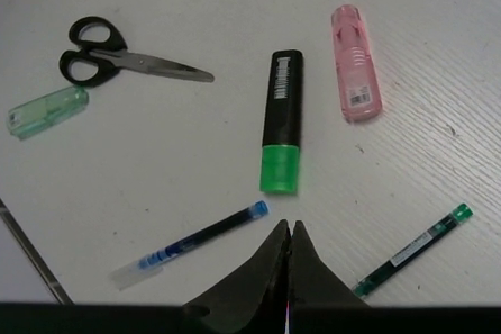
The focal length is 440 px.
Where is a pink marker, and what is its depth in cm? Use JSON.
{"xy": [354, 62], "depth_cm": 30.3}
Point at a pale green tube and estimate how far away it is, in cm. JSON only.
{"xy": [49, 111], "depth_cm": 38.8}
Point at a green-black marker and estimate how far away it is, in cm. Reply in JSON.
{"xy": [280, 119], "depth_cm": 31.2}
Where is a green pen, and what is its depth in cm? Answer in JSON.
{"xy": [416, 249], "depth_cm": 27.6}
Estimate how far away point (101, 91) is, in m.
0.386
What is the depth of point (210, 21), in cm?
36.2
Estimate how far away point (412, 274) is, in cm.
28.1
